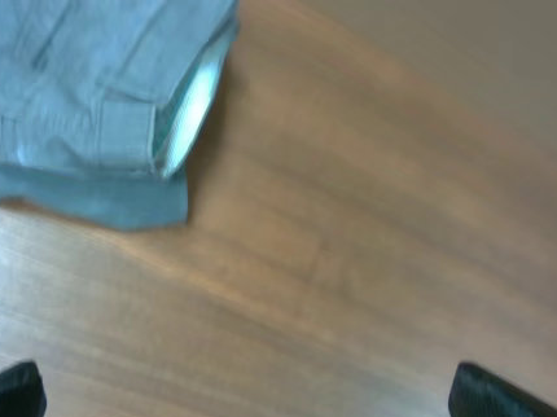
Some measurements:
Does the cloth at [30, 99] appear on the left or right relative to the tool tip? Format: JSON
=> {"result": "left"}
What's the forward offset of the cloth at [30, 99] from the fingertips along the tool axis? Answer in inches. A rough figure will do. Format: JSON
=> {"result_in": 9}
